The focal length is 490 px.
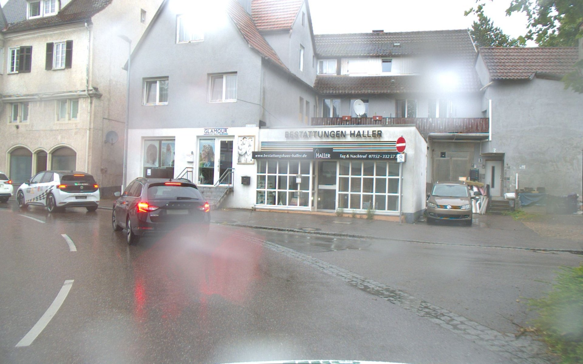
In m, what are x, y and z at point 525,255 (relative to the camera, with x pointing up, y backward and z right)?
(-1.89, -12.75, 5.97)

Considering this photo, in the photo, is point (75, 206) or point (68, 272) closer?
point (68, 272)

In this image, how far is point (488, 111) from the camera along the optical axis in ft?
94.5

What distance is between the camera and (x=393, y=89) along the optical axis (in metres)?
30.4

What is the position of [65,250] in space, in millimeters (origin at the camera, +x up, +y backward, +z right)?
(-1417, -10202, -4801)

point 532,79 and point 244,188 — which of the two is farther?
point 532,79

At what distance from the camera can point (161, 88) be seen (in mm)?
25270

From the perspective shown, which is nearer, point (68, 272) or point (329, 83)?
point (68, 272)

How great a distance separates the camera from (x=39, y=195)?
19.3m

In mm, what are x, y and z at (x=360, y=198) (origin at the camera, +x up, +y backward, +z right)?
(-814, -21177, 2775)

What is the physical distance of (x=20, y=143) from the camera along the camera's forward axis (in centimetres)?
2916

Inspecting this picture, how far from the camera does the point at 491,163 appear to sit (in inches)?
1175

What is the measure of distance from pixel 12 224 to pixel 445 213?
15376mm

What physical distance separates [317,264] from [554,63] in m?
25.2

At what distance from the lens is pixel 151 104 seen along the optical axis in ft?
83.0

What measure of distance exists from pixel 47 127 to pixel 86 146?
3.36 m

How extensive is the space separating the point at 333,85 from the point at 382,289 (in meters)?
25.4

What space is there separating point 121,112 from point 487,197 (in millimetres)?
21770

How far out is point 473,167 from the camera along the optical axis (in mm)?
29803

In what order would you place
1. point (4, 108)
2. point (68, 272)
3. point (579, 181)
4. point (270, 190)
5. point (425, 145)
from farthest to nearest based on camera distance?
point (4, 108) > point (579, 181) > point (425, 145) > point (270, 190) > point (68, 272)

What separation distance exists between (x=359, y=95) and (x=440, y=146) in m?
5.91

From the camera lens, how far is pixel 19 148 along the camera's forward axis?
29415 millimetres

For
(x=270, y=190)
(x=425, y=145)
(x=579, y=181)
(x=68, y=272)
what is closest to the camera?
(x=68, y=272)
